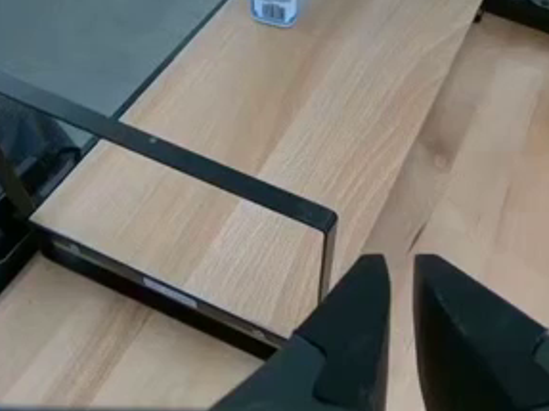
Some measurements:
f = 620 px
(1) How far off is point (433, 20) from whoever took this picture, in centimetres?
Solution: Close to 53.0 cm.
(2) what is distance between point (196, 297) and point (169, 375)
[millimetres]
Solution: That's roughly 56 mm.
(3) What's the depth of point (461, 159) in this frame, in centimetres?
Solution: Point (461, 159) sits about 49.5 cm away.
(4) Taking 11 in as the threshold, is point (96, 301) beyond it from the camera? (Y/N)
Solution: Y.
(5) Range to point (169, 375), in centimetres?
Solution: 39.5 cm.
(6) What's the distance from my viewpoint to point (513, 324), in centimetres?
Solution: Its depth is about 7.7 cm.
